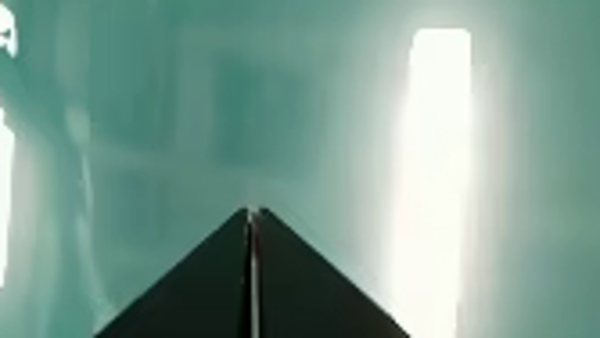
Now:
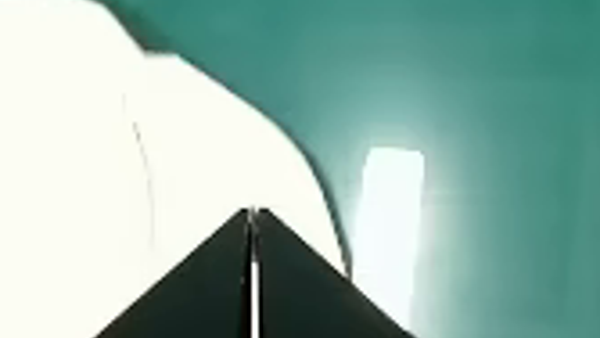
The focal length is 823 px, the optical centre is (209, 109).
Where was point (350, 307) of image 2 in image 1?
on the gripper
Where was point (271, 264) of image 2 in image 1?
on the gripper
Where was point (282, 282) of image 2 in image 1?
on the gripper
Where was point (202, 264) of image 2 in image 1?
on the gripper
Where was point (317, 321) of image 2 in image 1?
on the gripper
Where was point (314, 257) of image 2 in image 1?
on the gripper
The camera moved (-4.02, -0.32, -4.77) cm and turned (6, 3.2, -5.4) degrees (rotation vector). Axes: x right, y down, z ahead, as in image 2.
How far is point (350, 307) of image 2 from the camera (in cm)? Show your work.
Match in image 1: it moves with the camera, so can't triangulate
Estimated depth ≈ 11.9 cm
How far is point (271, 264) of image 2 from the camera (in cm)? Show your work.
Match in image 1: it moves with the camera, so can't triangulate
Estimated depth ≈ 13.7 cm
